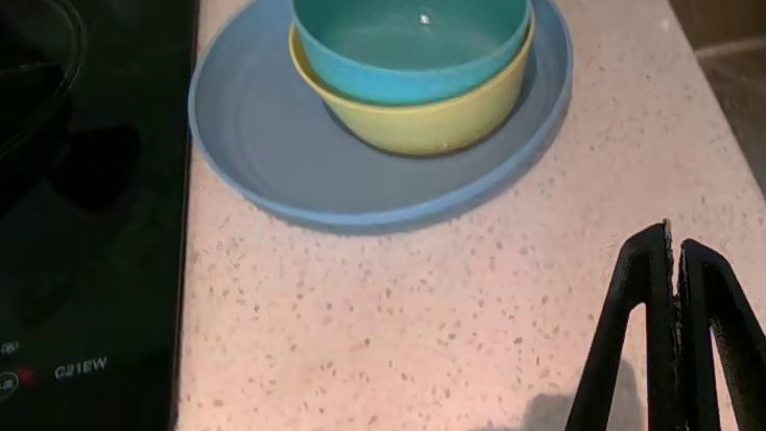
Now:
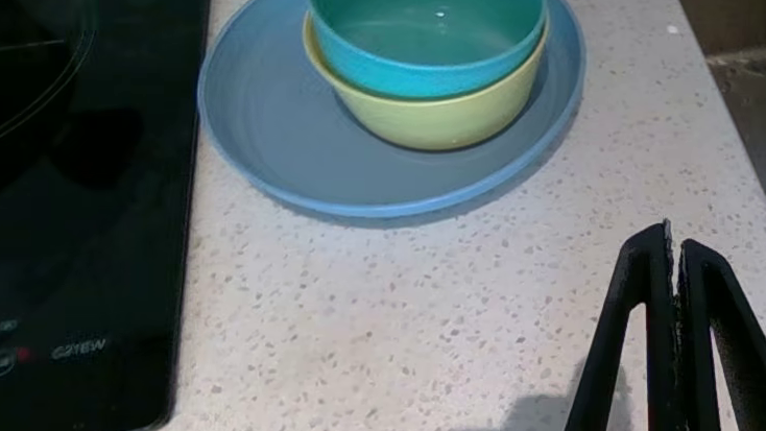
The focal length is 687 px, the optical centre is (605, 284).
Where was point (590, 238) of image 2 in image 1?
[583, 236]
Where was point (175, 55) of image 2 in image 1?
[165, 72]
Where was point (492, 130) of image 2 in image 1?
[481, 133]
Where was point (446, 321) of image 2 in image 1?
[443, 326]
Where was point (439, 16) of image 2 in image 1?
[424, 20]
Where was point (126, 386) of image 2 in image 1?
[137, 403]
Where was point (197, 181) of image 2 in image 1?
[192, 196]
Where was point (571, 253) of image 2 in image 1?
[565, 251]
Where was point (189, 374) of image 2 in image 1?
[190, 388]
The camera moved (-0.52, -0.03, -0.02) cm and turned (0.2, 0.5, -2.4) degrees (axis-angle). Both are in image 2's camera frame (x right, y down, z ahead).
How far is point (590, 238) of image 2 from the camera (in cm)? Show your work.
In image 1: (583, 236)
Lens distortion: small
Corrected for the turn = (583, 236) rotated by (-0.2, -0.5, 2.4) degrees = (579, 237)
Disparity in x = 579 - 590 = -11 px
Pixels from centre = 579 - 605 = -26 px
Depth = (focal length × move right - pixels from centre × move ahead) / disparity = (687 × (-0.52) - (-26) × (-0.02)) / (-11) = (-357.24 - 0.52) / (-11) = -357.76 / (-11) = 32.5 cm
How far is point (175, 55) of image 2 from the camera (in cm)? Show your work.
In image 1: (165, 72)
Lens distortion: small
Corrected for the turn = (165, 72) rotated by (-0.2, -0.5, 2.4) degrees = (166, 55)
Disparity in x = 166 - 175 = -9 px, too small to triangulate
Depth by eye ≈ 38.2 cm
